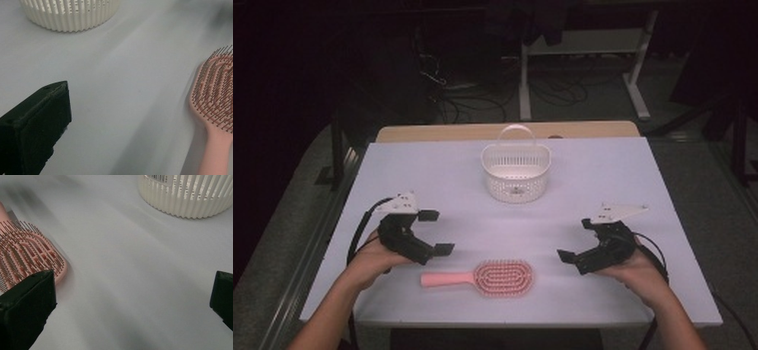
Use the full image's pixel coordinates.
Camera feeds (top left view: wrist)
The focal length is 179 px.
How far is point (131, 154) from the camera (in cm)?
16.4
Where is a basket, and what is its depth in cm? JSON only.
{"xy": [67, 1], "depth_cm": 20.7}
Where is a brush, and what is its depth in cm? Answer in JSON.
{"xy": [223, 97], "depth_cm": 20.4}
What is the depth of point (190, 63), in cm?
25.0
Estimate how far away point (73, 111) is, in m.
0.180
